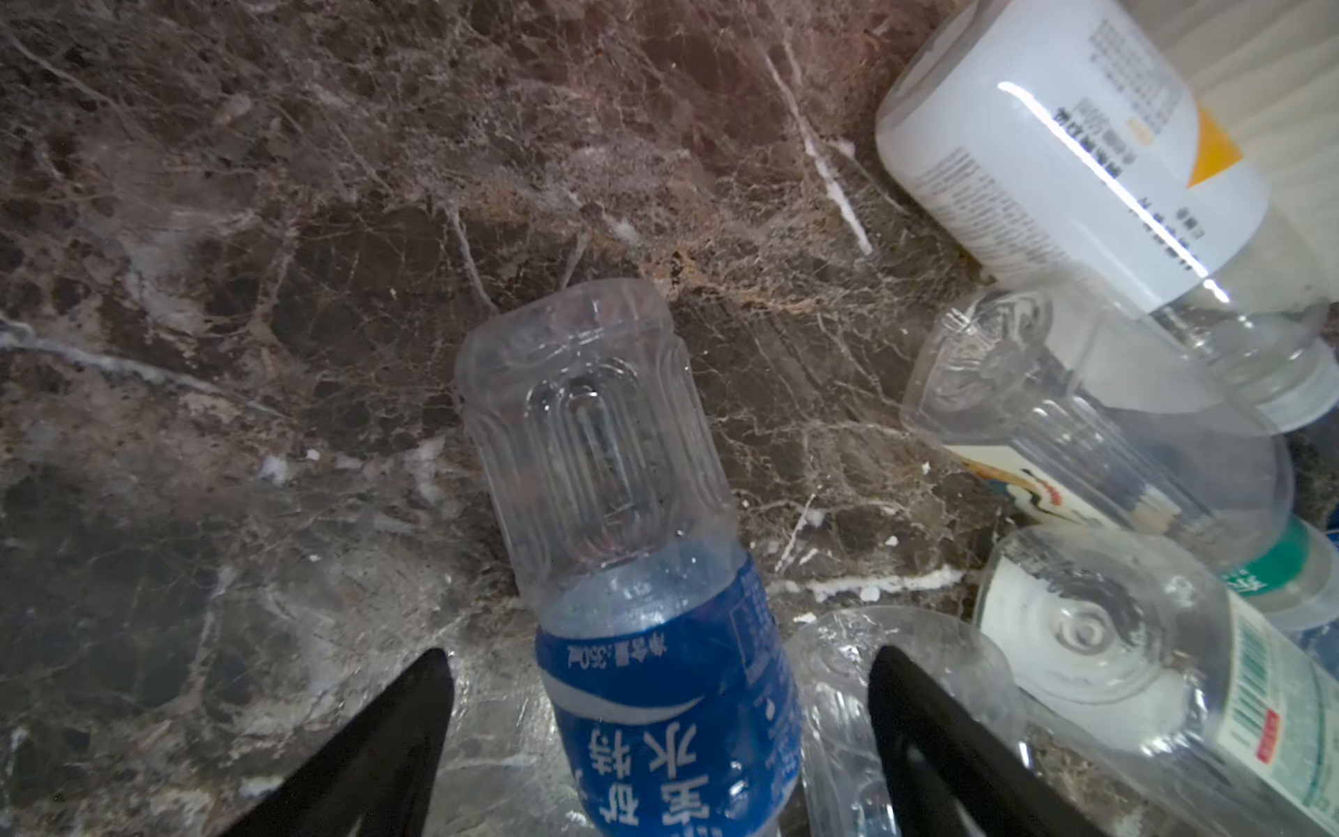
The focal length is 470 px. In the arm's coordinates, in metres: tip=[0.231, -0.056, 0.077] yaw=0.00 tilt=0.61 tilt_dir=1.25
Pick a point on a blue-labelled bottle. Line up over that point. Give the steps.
Blue-labelled bottle: at (657, 643)
Where the gripper would land: (645, 660)
Error right in the image ≈ 0.002 m
Error up in the image ≈ 0.004 m
Image right, in the arm's axes = (cos(yaw), sin(yaw)) = (cos(0.00), sin(0.00)) = (1.000, 0.000)
Image up, in the arm's axes = (-sin(yaw), cos(yaw)) = (0.000, 1.000)
Move = error right · image right + error up · image up = 0.002 · (1.000, 0.000) + 0.004 · (0.000, 1.000) = (0.002, 0.004) m
New position = tip + move = (0.231, -0.056) + (0.002, 0.004) = (0.233, -0.052) m
Distance to move = √(0.002² + 0.004²) = 0.004 m
Lined up already (within 0.02 m)? 0.004 < 0.02, so yes
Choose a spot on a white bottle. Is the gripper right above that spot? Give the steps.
White bottle: at (1048, 137)
Where the gripper would land: (645, 660)
Error right in the image ≈ 0.121 m
Error up in the image ≈ 0.127 m
Image right, in the arm's axes = (cos(yaw), sin(yaw)) = (cos(0.00), sin(0.00)) = (1.000, 0.000)
Image up, in the arm's axes = (-sin(yaw), cos(yaw)) = (0.000, 1.000)
Move = error right · image right + error up · image up = 0.121 · (1.000, 0.000) + 0.127 · (0.000, 1.000) = (0.121, 0.127) m
New position = tip + move = (0.231, -0.056) + (0.121, 0.127) = (0.352, 0.071) m
Distance to move = √(0.121² + 0.127²) = 0.175 m
Lined up (within 0.02 m)? 0.175 ≥ 0.02, so no
